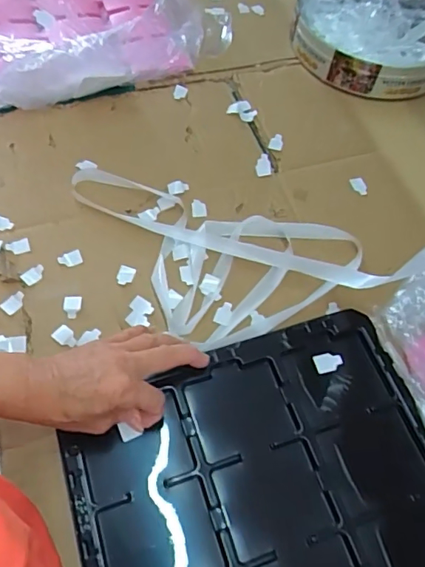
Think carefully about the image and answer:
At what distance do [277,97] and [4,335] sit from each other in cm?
55.0

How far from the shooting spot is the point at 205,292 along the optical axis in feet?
1.86

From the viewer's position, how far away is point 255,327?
545 mm

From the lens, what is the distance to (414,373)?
0.52 metres

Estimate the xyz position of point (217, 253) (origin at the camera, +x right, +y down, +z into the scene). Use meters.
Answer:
(0.006, -0.037, 0.594)

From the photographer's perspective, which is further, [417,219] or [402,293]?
[417,219]

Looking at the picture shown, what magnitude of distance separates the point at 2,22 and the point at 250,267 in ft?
1.86

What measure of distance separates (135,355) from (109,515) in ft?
0.46

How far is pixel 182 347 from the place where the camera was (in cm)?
46.9

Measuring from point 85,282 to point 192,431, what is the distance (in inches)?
8.14

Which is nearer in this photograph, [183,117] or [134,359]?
[134,359]

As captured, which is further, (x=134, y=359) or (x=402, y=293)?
(x=402, y=293)

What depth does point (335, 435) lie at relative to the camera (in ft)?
1.64

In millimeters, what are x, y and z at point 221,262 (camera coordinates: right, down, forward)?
(10, -26, 592)

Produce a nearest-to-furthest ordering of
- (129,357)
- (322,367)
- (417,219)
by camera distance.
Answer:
(129,357), (322,367), (417,219)

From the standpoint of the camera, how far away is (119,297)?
1.828ft

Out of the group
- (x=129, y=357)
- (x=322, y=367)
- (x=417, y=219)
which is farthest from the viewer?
(x=417, y=219)

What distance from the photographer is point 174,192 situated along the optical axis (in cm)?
64.1

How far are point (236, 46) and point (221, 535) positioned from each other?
2.269ft

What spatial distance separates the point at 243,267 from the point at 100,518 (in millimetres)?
327

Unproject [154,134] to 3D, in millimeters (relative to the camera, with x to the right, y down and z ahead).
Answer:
(-83, -213, 694)

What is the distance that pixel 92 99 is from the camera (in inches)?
27.72

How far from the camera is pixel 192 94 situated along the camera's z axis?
73.1 centimetres
